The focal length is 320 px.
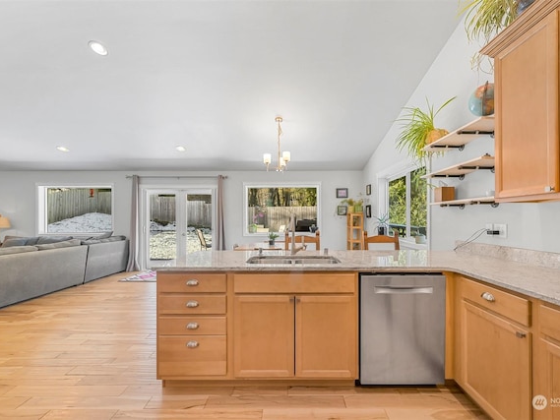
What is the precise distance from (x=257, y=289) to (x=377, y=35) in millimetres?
2776

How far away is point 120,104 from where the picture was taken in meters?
4.51

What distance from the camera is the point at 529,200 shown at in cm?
171

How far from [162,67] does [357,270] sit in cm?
328

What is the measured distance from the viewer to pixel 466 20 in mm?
2695

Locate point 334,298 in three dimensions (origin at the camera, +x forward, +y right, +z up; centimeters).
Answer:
(209, 36, -59)

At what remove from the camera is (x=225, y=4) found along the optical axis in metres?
2.90

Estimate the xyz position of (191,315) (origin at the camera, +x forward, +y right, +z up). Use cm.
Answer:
(214, -59, -70)

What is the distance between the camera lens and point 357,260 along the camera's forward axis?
2.37 meters

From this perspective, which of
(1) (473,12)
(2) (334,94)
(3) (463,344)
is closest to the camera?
(3) (463,344)

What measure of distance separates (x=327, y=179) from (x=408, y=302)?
4947mm

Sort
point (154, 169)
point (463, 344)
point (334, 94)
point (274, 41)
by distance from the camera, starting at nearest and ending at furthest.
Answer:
1. point (463, 344)
2. point (274, 41)
3. point (334, 94)
4. point (154, 169)

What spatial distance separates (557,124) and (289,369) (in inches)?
80.5

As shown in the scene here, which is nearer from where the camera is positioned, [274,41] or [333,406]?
[333,406]

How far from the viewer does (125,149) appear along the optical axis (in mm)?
5812

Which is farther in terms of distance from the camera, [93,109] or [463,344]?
[93,109]

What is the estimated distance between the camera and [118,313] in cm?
389

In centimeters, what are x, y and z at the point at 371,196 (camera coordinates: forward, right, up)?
(592, 173, 26)

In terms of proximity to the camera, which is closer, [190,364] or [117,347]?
[190,364]

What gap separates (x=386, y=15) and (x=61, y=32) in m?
3.25

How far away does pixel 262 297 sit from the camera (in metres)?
2.11

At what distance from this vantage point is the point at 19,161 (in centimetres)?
653

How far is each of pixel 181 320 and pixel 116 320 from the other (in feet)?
6.48
